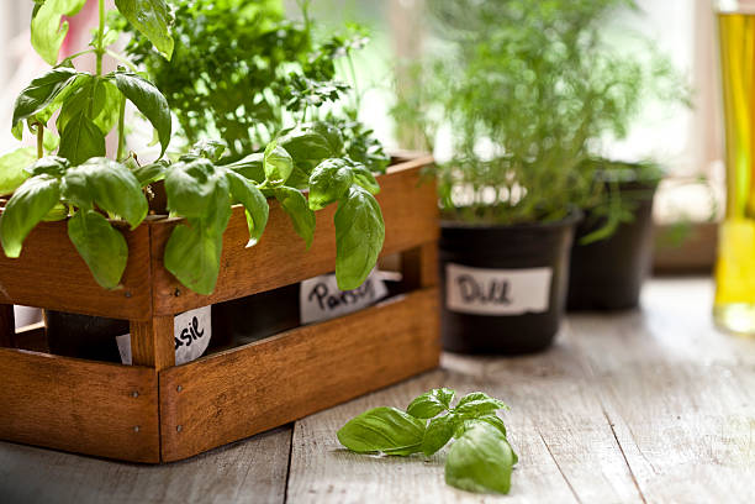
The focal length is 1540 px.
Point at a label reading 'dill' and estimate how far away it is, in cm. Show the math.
Pixel: (496, 290)
Edge pixels: (445, 289), (549, 290)
Size in the image = sqrt((549 - 445)^2 + (290 - 289)^2) = 104 px
Actual size ≈ 8.6 cm
Depth = focal length * actual size / size in the image = 1540 * 8.6 / 104 = 127.3 cm
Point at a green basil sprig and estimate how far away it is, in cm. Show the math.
Pixel: (436, 431)
Edge pixels: (349, 420), (513, 451)
Size in the image = sqrt((513 - 349)^2 + (451 - 420)^2) = 167 px
Actual size ≈ 11.4 cm
Depth = focal length * actual size / size in the image = 1540 * 11.4 / 167 = 105.1 cm
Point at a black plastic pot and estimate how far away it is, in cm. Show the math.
Pixel: (503, 285)
Edge pixels: (448, 350), (575, 213)
Size in the image = sqrt((575 - 448)^2 + (350 - 213)^2) = 187 px
Actual size ≈ 15.6 cm
Depth = focal length * actual size / size in the image = 1540 * 15.6 / 187 = 128.5 cm
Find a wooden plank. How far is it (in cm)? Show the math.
Pixel: (291, 251)
Edge pixels: (156, 290), (434, 199)
Size in the image = sqrt((434 - 156)^2 + (290 - 199)^2) = 293 px
Actual size ≈ 20.9 cm
Depth = focal length * actual size / size in the image = 1540 * 20.9 / 293 = 109.8 cm
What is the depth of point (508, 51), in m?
1.29
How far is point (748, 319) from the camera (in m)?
1.39
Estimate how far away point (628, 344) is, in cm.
135.5
